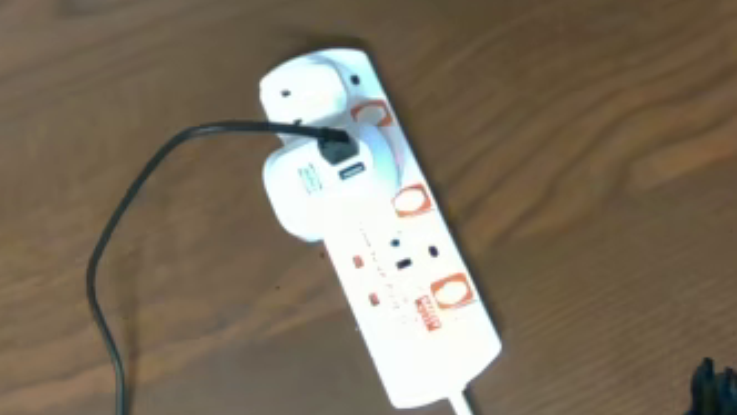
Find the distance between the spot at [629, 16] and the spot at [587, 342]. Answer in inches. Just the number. 7.7
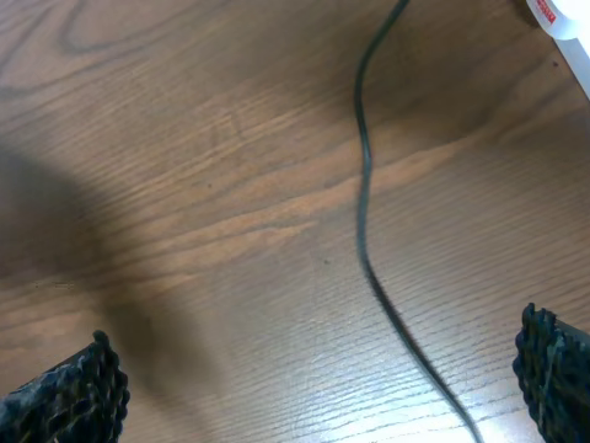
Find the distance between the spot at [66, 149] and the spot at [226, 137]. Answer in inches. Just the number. 6.1
